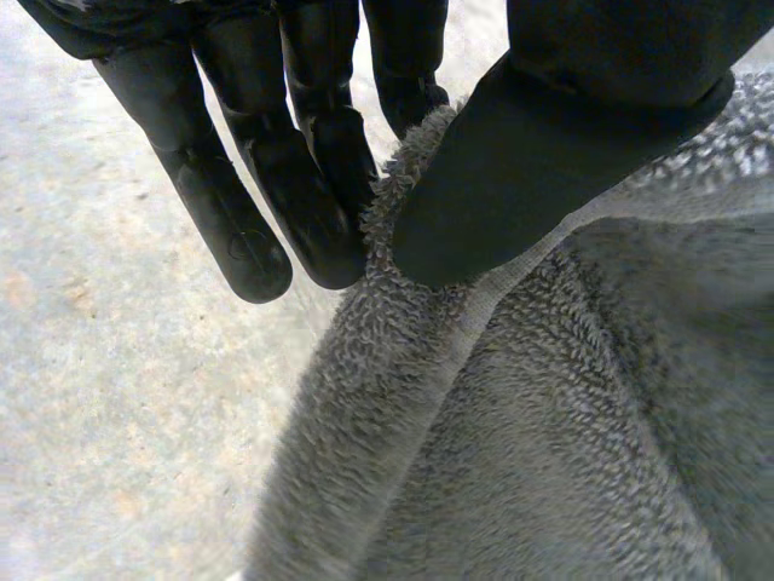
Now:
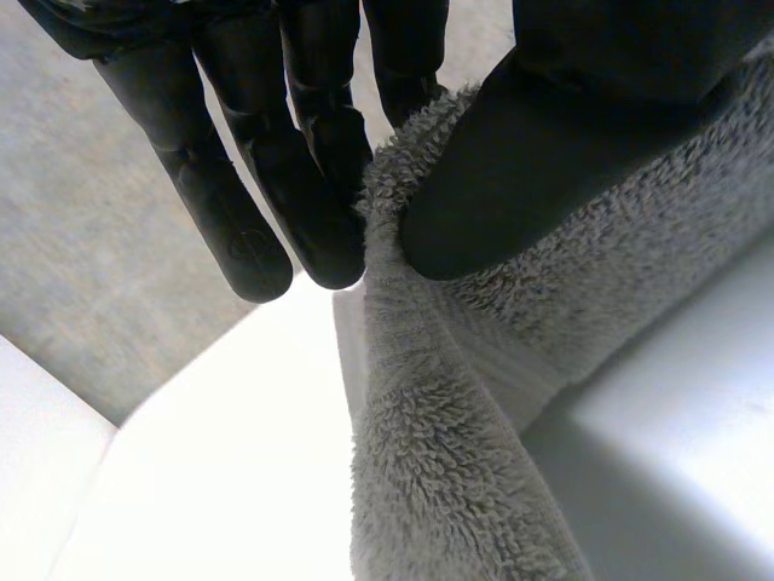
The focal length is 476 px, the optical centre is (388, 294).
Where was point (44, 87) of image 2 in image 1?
[28, 366]
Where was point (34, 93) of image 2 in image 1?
[16, 371]
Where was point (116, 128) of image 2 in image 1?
[87, 409]
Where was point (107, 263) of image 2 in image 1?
[20, 552]
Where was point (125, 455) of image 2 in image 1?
out of view
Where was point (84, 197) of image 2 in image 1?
[24, 477]
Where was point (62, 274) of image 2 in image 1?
out of view
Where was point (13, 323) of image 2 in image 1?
out of view
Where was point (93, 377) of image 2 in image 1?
out of view
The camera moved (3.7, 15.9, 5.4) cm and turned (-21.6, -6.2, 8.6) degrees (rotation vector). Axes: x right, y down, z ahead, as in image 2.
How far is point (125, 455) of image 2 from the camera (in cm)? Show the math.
Match in image 1: out of view, so can't triangulate
Depth ≈ 51.1 cm
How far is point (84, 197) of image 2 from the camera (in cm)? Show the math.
Match in image 1: (24, 477)
Lens distortion: small
Without the rotation = (24, 477) rotated by (21.6, 6.2, -8.6) degrees = (138, 325)
Shift in y = 325 - 197 = 128 px
Pixels from centre = 325 - 294 = 31 px
Depth = (focal length × move down - pixels from centre × move ahead) / shift = (476 × 15.9 - 31 × 5.4) / 128 = (7568.4 - 167.4) / 128 = 7401 / 128 = 57.8 cm
